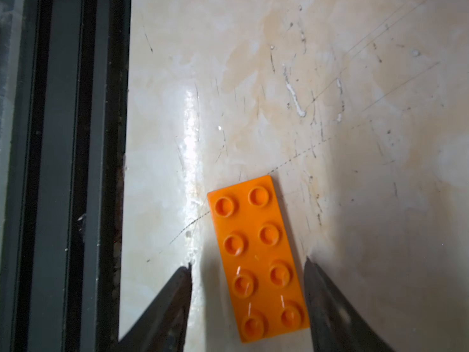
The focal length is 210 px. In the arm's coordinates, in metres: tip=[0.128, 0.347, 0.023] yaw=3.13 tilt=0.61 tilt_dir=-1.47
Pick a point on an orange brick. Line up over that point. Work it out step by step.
Orange brick: at (258, 259)
Going straight down, the gripper lands at: (248, 277)
Offset right in the image ≈ 0.004 m
Offset up in the image ≈ 0.007 m
Image right, in the arm's axes = (cos(yaw), sin(yaw)) = (cos(3.13), sin(3.13)) = (-1.000, 0.012)
Image up, in the arm's axes = (-sin(yaw), cos(yaw)) = (-0.012, -1.000)
Move = offset right × image right + offset up × image up = 0.004 × (-1.000, 0.012) + 0.007 × (-0.012, -1.000) = (-0.004, -0.007) m
New position = tip + move = (0.128, 0.347) + (-0.004, -0.007) = (0.124, 0.340) m
Length of the move = √((-0.004)² + (-0.007)²) = 0.008 m
Lined up to begin with (within 0.02 m)? 0.008 < 0.02, so yes
